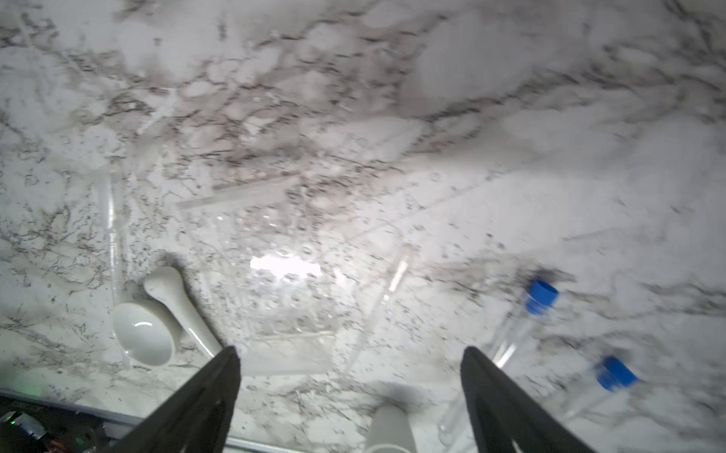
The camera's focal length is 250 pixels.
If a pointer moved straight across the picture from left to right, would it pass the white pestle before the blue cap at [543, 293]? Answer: yes
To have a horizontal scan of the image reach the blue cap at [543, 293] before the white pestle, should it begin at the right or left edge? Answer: right
